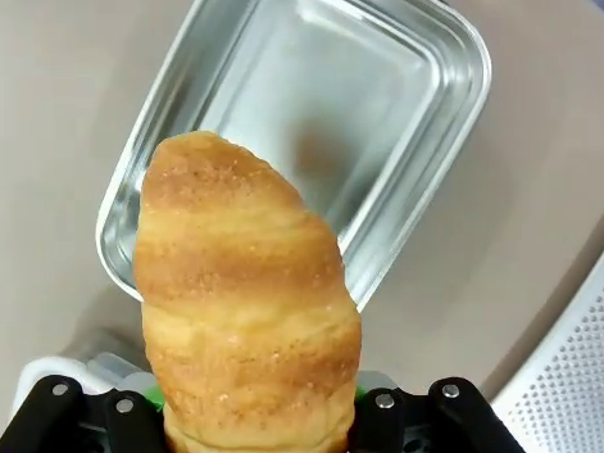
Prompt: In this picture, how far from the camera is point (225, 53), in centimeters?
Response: 22.6 centimeters from the camera.

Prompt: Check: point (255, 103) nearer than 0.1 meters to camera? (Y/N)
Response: N

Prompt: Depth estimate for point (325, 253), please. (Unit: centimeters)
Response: 9.6 centimeters from the camera.

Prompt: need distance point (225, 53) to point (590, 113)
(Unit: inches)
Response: approx 8.3 inches

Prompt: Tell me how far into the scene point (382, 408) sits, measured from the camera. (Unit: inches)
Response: Depth: 4.0 inches.

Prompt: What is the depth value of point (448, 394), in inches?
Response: It's roughly 4.3 inches from the lens.

